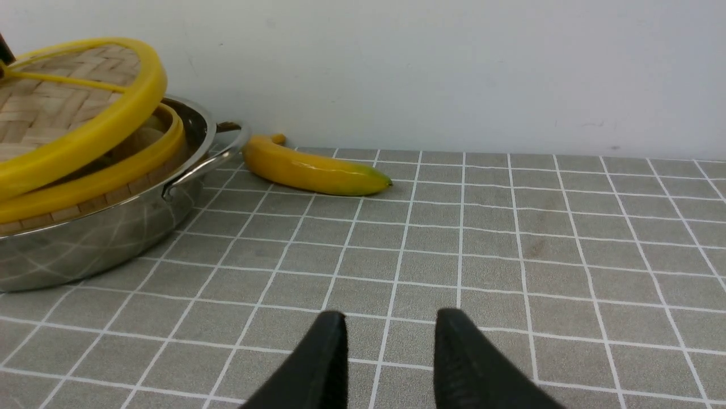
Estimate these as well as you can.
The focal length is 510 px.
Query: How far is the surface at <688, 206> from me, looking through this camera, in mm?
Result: 474 mm
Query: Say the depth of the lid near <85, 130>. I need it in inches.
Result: 14.1 in
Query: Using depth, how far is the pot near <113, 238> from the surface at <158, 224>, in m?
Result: 0.040 m
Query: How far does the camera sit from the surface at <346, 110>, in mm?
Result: 582 mm
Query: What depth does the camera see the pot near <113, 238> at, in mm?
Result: 391 mm
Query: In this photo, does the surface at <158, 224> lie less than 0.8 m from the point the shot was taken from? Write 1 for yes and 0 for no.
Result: 1
